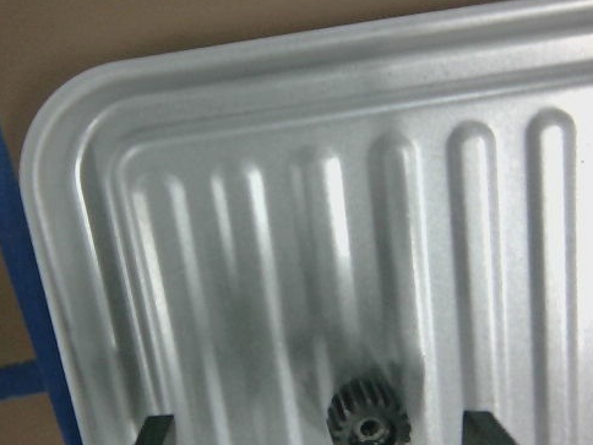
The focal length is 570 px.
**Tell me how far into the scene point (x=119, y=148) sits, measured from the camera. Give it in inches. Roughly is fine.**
6

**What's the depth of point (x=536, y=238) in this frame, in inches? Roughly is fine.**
6

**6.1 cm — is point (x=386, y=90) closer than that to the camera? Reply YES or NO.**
NO

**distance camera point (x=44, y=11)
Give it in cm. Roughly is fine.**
14

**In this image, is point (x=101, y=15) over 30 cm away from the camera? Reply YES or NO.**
NO

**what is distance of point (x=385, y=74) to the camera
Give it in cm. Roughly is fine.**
14

